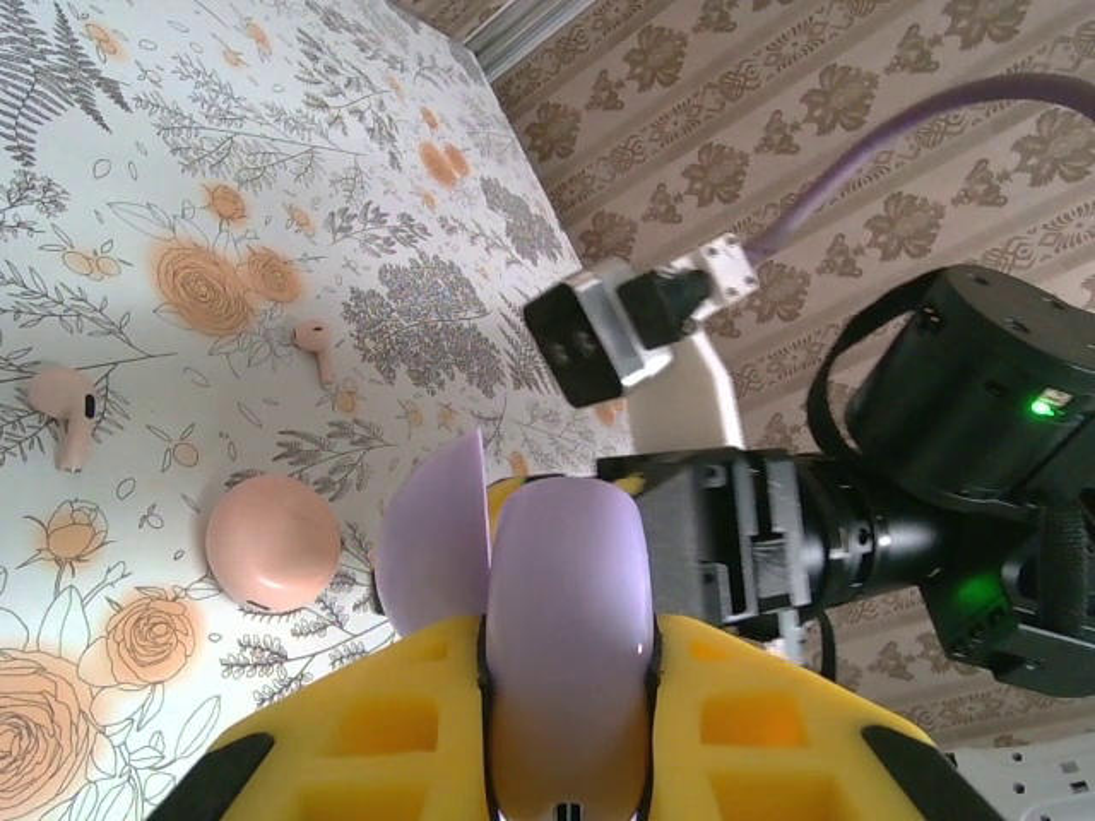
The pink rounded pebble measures 4.7 cm across.
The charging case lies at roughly 7.3 cm from the camera.
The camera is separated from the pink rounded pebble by 23.0 cm.
